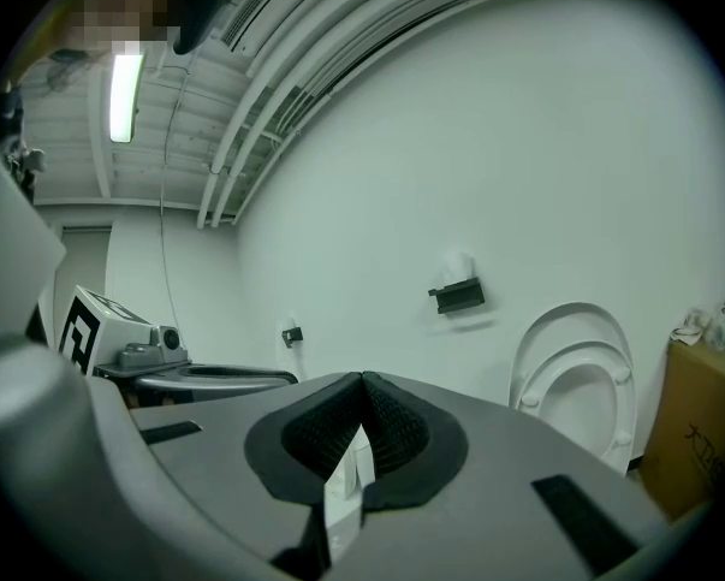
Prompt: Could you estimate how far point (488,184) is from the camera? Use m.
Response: 0.527 meters.

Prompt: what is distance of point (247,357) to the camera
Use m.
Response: 1.817 meters.

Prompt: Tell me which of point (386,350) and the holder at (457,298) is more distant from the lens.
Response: Point (386,350).

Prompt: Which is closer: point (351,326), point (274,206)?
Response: Point (351,326).

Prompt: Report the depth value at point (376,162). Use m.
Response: 0.788 meters.

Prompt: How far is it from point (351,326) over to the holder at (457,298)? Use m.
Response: 0.555 meters.

